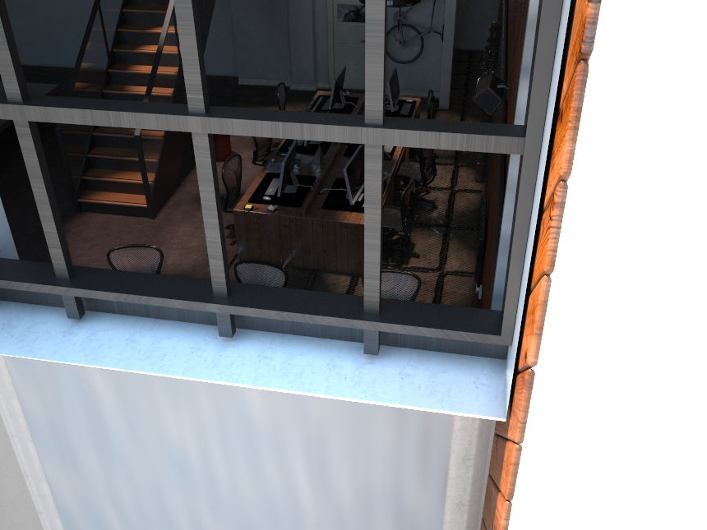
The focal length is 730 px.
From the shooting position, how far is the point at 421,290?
8754 mm

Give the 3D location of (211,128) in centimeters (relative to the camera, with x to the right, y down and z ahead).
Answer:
(-49, -47, 251)

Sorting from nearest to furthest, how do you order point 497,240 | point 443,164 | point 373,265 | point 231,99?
1. point 373,265
2. point 497,240
3. point 443,164
4. point 231,99

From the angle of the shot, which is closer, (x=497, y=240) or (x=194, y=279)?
(x=194, y=279)

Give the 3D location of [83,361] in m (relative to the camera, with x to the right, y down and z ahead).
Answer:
(-1.12, 0.40, 3.00)

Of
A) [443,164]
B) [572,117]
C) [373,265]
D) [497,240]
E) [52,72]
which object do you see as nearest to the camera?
[572,117]

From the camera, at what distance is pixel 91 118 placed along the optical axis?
8.44 ft

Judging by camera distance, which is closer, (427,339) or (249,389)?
(427,339)

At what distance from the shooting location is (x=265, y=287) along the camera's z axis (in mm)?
3014

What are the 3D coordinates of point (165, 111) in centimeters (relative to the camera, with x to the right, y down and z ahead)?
(-66, -54, 253)

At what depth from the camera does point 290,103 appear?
13678mm

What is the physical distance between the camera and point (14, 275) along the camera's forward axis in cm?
309

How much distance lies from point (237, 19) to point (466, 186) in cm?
607

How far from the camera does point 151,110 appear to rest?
2.54 m

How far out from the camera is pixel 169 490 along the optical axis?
4.32 metres

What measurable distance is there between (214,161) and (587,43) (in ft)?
4.68

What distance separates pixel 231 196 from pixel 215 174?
702cm

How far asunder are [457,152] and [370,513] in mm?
8597

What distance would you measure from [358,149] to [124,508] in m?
5.57

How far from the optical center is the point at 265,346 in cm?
308

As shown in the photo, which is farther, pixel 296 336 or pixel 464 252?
pixel 464 252

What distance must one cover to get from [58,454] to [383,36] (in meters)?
3.34

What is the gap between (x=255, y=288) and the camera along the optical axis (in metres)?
3.01
